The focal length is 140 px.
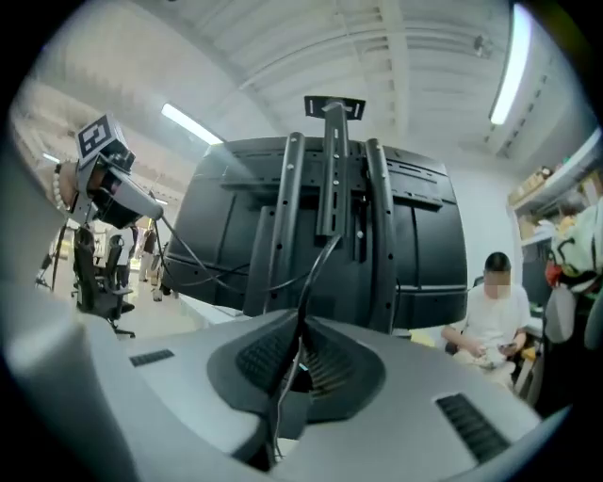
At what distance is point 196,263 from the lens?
1.338 ft

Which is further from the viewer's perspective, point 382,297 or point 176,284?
point 176,284

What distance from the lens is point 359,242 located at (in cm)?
35.9

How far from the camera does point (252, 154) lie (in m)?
0.393

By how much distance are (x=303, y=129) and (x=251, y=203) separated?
1824 millimetres

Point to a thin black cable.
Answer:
(317, 267)

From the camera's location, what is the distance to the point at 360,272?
0.341 m

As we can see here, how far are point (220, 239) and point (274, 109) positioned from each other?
1842mm

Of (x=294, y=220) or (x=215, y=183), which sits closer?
(x=294, y=220)

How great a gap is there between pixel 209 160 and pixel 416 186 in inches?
31.72

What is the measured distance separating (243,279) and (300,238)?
20.0cm

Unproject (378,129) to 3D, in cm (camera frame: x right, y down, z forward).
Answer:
(97.0, -137.2, 140.1)

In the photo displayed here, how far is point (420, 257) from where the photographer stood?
370mm

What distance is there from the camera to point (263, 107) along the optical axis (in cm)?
127.8

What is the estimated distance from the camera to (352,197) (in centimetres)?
35.1

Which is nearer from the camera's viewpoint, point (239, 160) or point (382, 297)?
point (382, 297)

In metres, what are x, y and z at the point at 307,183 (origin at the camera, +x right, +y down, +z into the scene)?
(0.017, -0.143, 0.353)

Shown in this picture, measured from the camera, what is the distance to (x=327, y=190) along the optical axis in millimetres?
341
